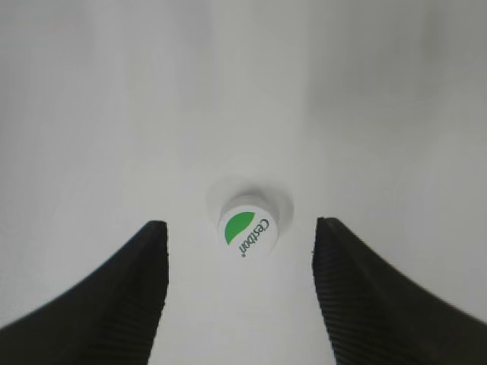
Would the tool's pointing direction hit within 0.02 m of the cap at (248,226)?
No
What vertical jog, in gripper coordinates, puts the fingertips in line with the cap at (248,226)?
You'd move 39 mm down.
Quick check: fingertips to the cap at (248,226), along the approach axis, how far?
71 mm from the fingertips.
